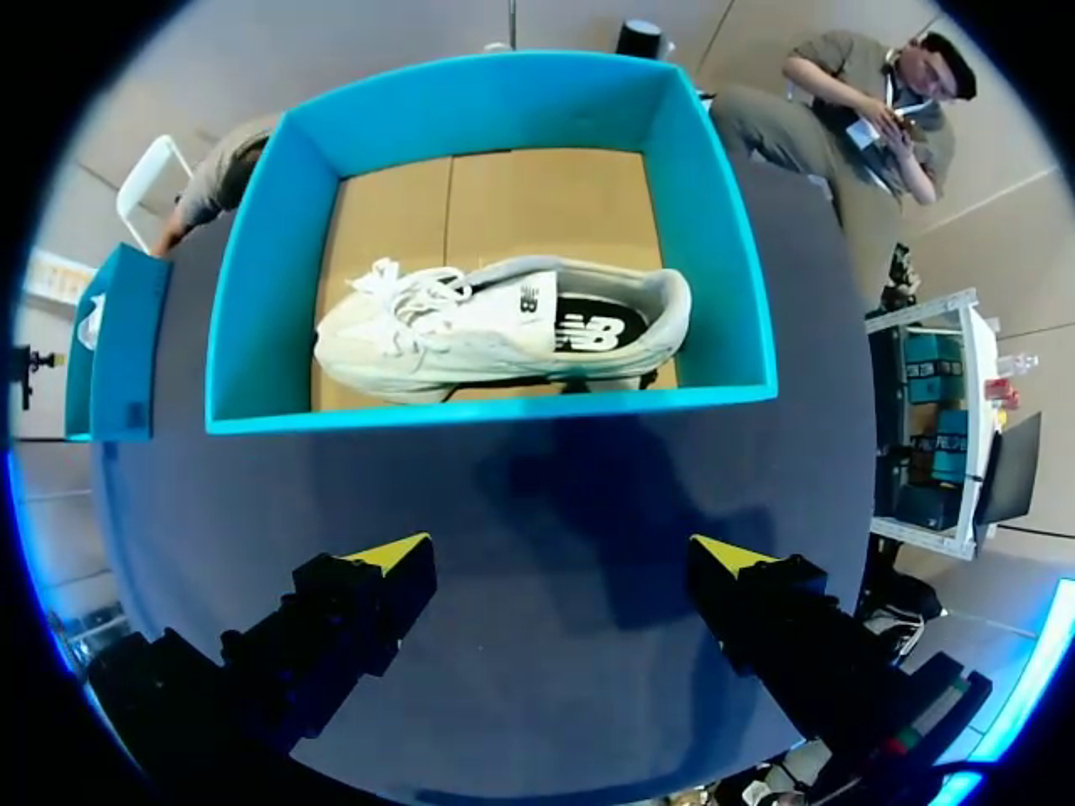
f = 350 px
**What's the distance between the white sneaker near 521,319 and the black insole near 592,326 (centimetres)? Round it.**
8

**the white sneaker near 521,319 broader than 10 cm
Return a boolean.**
False

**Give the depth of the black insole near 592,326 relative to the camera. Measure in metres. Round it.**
0.26

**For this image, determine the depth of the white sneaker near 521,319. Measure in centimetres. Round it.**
20

